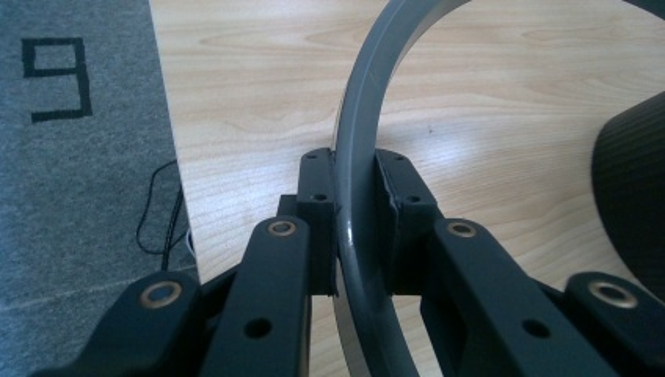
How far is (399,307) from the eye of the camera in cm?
22.0

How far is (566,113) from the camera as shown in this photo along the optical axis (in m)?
0.313

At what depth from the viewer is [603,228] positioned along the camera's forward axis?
11.24 inches

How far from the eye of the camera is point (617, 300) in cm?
6.0

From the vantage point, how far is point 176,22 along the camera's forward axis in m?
0.233

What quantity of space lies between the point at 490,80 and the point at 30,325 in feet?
2.928

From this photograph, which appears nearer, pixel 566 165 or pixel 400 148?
pixel 400 148

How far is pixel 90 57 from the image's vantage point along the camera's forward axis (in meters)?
0.833

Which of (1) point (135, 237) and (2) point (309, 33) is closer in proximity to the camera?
(2) point (309, 33)

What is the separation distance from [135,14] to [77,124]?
33.9 centimetres

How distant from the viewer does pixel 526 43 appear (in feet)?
1.064

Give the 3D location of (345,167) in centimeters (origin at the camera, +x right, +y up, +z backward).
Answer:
(0.4, 0.6, -9.6)

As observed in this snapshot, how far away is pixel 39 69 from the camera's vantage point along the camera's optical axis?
0.793 metres

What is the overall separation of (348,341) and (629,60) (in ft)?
1.483

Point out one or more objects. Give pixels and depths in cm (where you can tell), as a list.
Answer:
- grey ring (361,157)
- wooden table (250,87): 23.4 cm

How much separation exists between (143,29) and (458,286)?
1.071 meters

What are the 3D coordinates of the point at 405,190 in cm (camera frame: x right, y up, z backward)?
(1.8, -0.1, -8.5)

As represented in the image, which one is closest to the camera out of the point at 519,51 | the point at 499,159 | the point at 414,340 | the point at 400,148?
the point at 414,340
